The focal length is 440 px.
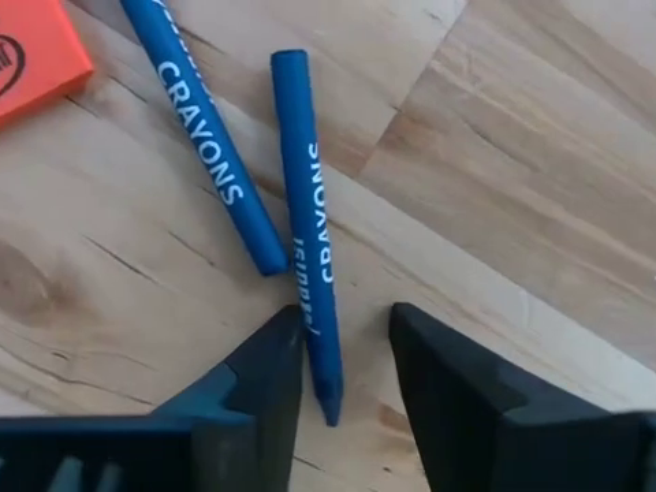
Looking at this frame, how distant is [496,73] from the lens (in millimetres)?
100

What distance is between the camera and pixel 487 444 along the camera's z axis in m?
0.064

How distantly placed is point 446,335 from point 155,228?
0.071 m

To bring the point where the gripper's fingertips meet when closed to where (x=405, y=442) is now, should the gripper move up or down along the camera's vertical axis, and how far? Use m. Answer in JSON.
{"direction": "down", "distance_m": 0.036}

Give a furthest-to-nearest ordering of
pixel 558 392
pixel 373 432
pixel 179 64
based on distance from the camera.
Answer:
1. pixel 373 432
2. pixel 179 64
3. pixel 558 392

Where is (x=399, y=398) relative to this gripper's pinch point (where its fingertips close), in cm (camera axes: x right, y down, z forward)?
(1.3, 2.2, 1.1)

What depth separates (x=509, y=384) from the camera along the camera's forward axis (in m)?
0.068

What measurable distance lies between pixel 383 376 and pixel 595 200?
0.068 m

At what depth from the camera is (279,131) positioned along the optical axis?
0.097 meters

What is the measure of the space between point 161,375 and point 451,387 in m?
0.077

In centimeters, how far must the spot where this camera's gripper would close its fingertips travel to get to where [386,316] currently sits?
0.9

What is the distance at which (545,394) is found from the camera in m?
0.066

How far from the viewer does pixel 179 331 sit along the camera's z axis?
0.370 feet

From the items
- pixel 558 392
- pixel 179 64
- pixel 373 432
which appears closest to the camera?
pixel 558 392

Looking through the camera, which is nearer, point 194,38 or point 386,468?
point 194,38

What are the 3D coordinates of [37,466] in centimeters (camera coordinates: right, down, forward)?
(-2.4, 1.9, 3.6)

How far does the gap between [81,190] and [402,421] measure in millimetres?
101

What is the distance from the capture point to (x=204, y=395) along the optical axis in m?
0.063

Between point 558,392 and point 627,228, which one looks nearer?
point 558,392

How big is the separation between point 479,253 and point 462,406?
4.8 centimetres

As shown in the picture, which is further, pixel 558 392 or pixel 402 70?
pixel 402 70

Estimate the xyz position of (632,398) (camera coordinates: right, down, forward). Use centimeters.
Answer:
(8.2, 4.1, 12.3)

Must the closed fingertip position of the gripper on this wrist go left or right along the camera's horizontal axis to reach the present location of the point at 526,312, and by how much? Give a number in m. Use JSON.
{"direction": "right", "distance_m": 0.044}

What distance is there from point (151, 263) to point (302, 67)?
0.058 metres

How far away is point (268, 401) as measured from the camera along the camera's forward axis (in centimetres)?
6.2

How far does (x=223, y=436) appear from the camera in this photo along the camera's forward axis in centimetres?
4.1

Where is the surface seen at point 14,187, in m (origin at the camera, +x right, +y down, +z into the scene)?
(-0.074, -0.014, 0.102)
